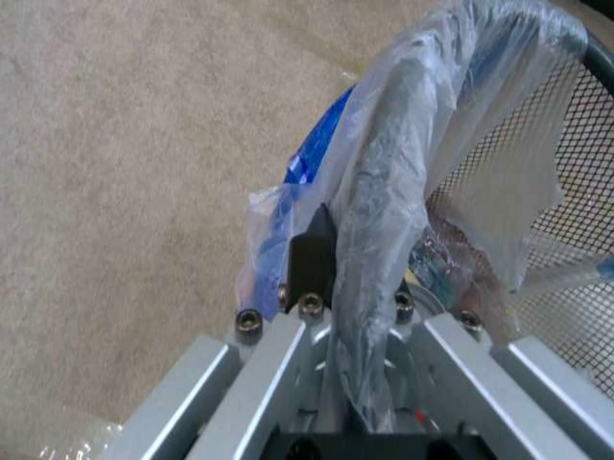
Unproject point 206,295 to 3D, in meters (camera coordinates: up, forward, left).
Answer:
(-0.071, 0.435, 0.141)

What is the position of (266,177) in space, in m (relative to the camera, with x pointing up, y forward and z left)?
(0.063, 0.526, 0.069)

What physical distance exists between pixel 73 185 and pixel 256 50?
36.4cm

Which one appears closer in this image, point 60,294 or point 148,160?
point 60,294

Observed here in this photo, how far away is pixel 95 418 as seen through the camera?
35.7 cm

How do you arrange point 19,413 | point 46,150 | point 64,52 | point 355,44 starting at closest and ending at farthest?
1. point 19,413
2. point 46,150
3. point 64,52
4. point 355,44

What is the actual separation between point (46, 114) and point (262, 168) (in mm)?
325

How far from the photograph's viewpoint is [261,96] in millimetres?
583

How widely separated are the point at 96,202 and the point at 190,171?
131mm

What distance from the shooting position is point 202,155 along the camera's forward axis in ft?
1.670

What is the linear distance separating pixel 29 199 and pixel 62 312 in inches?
5.25

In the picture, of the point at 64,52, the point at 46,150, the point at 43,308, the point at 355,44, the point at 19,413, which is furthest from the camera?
the point at 355,44

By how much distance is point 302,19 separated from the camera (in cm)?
68.7

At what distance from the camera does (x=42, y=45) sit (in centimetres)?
50.1

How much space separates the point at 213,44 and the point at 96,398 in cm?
47.8

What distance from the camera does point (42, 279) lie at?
1.280 feet

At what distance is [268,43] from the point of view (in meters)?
0.633

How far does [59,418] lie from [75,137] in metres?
0.295

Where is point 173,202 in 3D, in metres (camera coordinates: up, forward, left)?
(0.027, 0.469, 0.201)

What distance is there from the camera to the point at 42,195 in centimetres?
42.5

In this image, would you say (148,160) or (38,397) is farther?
(148,160)

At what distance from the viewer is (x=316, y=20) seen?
0.697m

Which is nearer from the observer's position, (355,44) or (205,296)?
(205,296)
